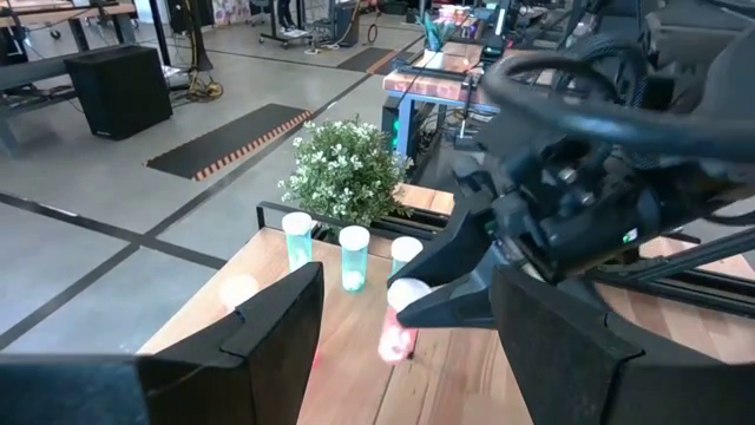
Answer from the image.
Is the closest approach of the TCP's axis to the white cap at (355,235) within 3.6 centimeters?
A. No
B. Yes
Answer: A
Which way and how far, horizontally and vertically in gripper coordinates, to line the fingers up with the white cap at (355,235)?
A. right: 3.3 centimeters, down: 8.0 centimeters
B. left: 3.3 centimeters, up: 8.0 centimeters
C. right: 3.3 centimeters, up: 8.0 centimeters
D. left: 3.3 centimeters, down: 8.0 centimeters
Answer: D
